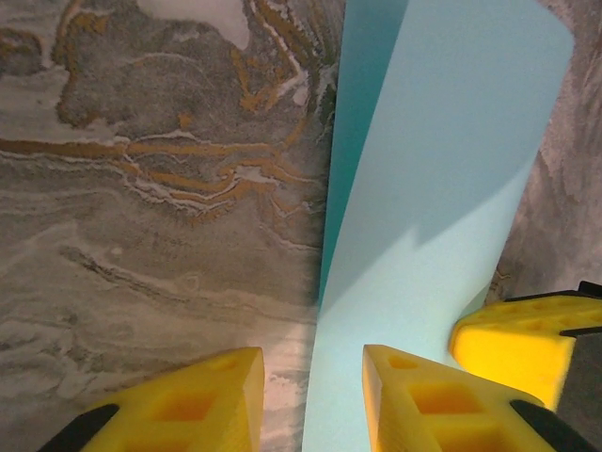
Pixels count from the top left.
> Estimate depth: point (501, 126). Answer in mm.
Somewhere near 140 millimetres.
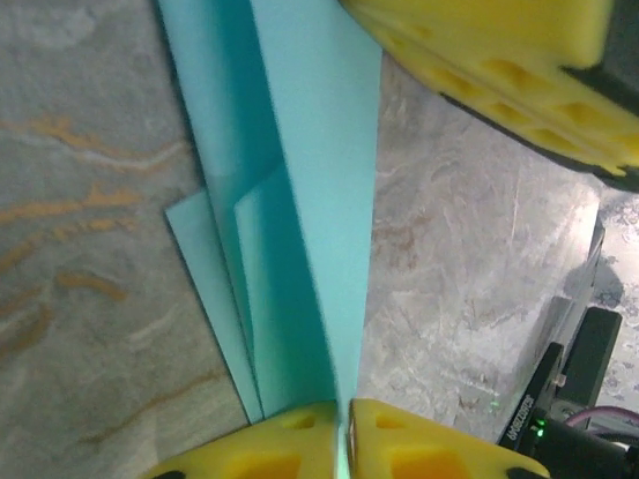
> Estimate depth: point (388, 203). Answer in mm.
Somewhere near 102 millimetres.
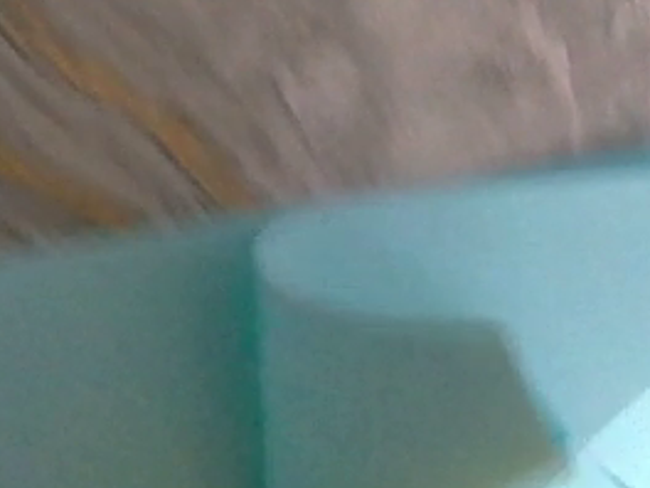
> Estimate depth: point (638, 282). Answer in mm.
Somewhere near 98 millimetres.
